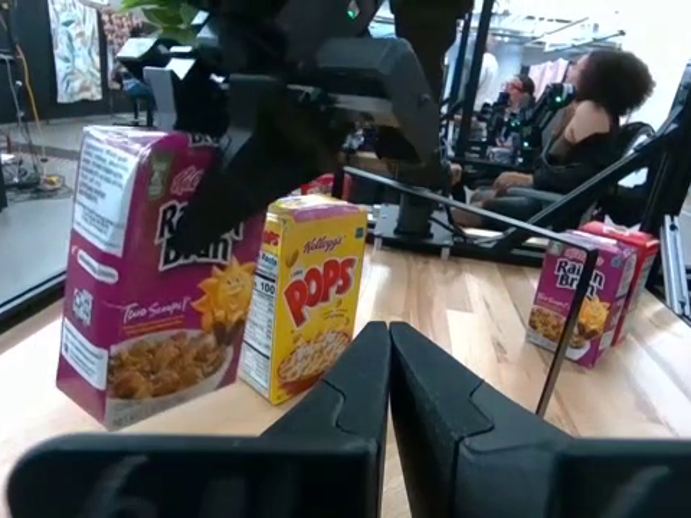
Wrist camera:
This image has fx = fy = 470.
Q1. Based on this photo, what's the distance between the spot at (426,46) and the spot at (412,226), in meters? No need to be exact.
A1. About 0.31 m.

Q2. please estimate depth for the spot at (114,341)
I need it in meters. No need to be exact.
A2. The spot at (114,341) sits about 0.19 m away.

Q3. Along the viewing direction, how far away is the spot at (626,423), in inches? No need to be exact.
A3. Looks like 16 in.

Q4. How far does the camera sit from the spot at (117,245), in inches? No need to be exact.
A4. 7 in, roughly.

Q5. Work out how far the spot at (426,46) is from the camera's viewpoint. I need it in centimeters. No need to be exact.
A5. Roughly 53 cm from the viewpoint.

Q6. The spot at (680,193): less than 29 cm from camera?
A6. No

